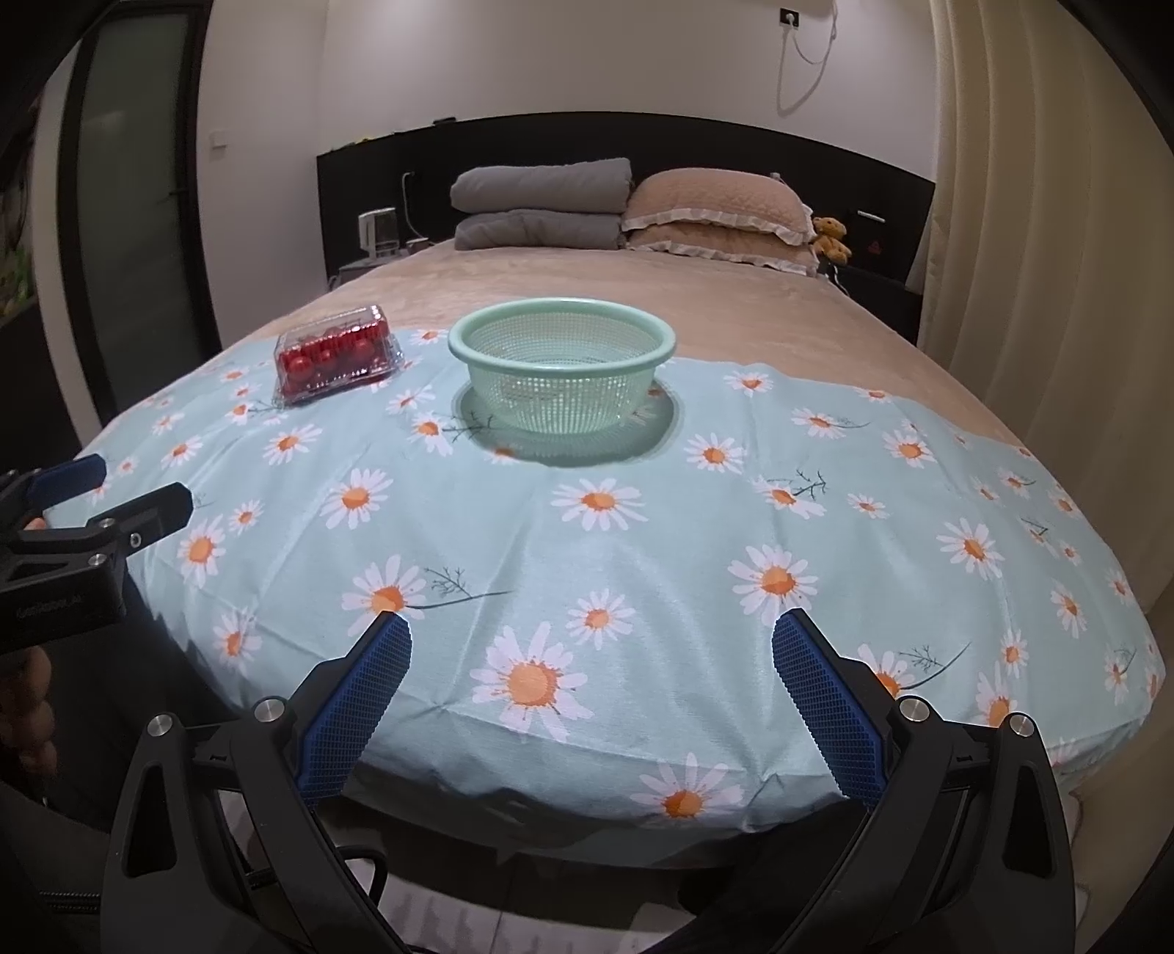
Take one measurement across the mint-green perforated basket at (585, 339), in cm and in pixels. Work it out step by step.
Real size ≈ 15.1 cm
Edges: (467, 366), (657, 366)
Size in pixels = 657 - 467 = 190 px
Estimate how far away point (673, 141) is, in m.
1.430
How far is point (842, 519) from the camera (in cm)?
30.5
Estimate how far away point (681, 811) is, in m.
0.183
